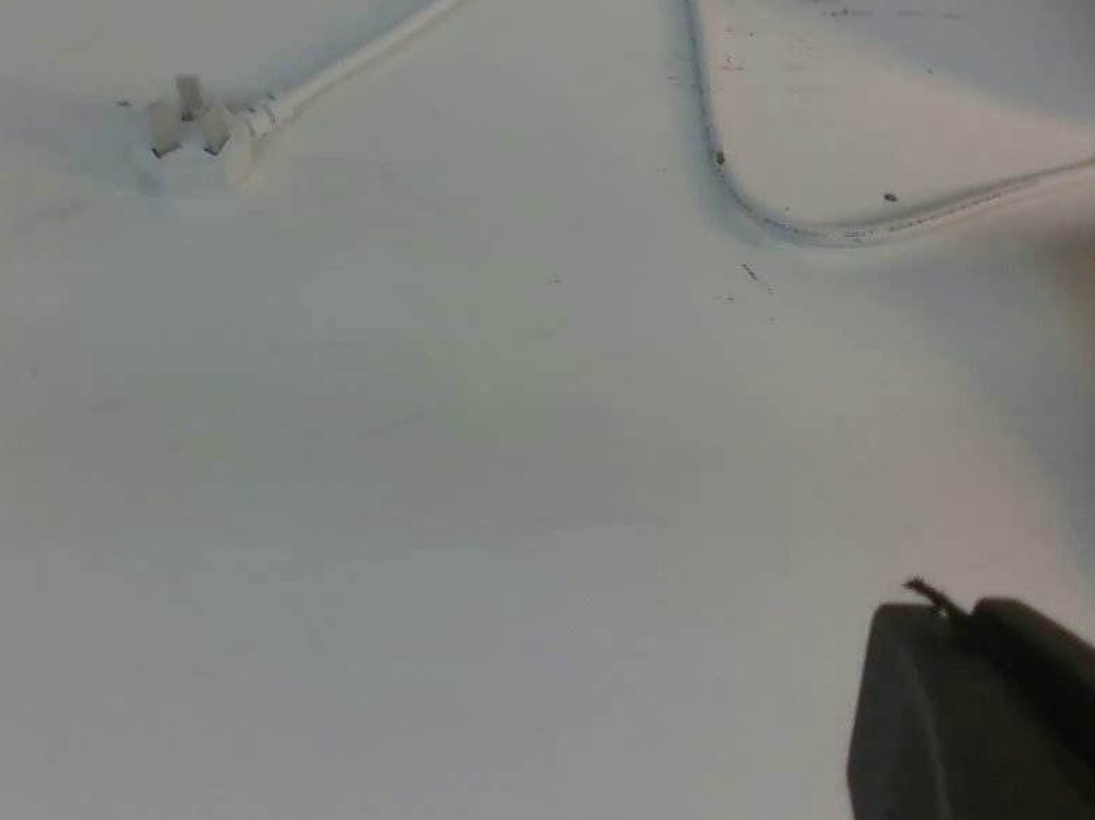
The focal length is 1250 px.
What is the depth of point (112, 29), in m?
0.445
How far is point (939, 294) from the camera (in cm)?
42.5
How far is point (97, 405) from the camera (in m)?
0.375
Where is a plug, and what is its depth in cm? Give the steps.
Location: (196, 158)
Edges: (147, 115), (249, 172)
Size in pixels = sqrt((249 - 147)**2 + (172 - 115)**2) = 117 px
Actual size ~ 3.6 cm
Depth = focal length * actual size / size in pixels = 1250 * 3.6 / 117 = 38.5 cm
